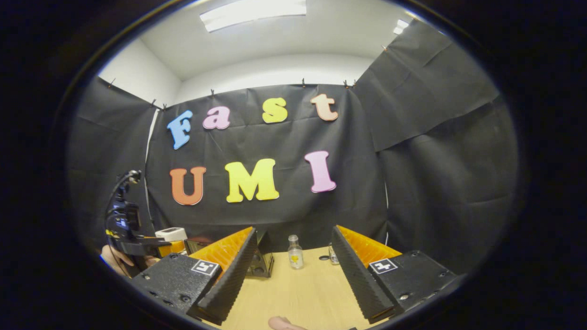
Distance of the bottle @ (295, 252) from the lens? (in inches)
20.1
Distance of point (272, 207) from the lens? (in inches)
35.5
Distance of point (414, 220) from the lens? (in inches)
23.8
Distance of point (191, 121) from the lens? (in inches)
39.8
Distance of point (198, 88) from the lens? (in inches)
58.1
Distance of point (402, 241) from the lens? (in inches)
26.0
